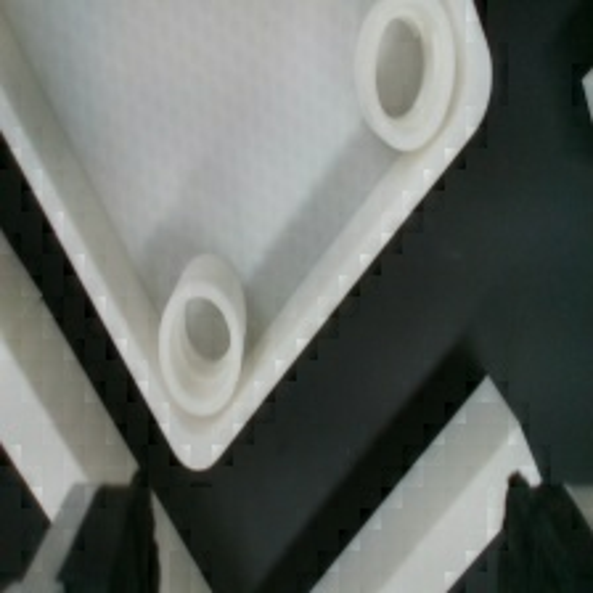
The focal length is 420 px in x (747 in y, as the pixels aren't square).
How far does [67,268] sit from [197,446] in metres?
0.076

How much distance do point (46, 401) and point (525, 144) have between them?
217 mm

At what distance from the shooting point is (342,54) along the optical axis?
17.9 centimetres

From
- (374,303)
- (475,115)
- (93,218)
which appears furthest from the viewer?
(374,303)

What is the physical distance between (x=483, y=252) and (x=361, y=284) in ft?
0.190

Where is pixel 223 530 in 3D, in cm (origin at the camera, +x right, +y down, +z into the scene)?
(-3.9, 6.9, 21.5)

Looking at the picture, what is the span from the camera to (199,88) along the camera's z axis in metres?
0.179

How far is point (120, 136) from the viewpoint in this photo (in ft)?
0.592

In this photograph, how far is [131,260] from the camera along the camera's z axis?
190 millimetres

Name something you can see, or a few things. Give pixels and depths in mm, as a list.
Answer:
- tabletop (371, 319): 200 mm
- white rail strip (451, 456): 198 mm

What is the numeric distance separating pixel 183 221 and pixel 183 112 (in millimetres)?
27

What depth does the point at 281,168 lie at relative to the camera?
0.186m

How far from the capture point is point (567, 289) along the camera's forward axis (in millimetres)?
203

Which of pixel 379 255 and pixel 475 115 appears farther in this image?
pixel 379 255

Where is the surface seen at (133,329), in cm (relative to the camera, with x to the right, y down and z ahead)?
(-6.9, 0.9, 17.3)

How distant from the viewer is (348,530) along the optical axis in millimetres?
218

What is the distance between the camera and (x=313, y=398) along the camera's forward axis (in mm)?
205
